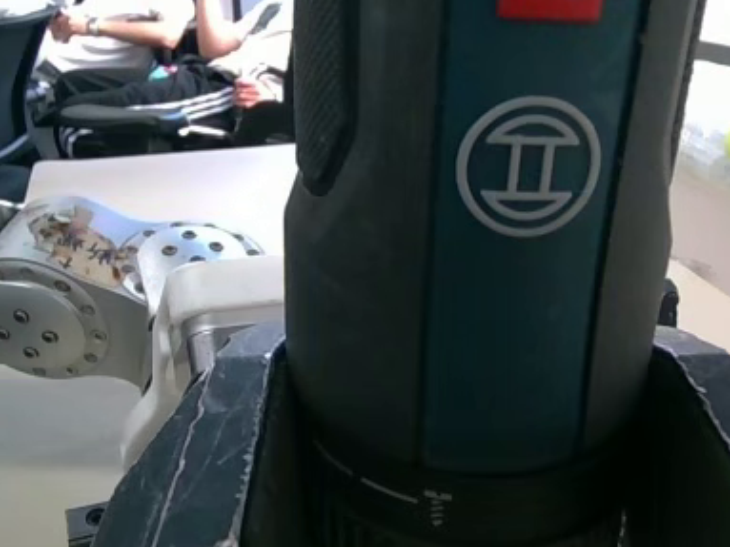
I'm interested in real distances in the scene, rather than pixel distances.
* **est. distance point 403,330 to point 645,397:** 3cm
* **camera-to-point 645,397 distance:** 8cm
* **point 488,363 depth (from camera):** 6cm
* **viewer distance to point 403,330:** 6cm
* **camera depth of point 547,347:** 6cm
* **camera depth of point 563,54:** 6cm
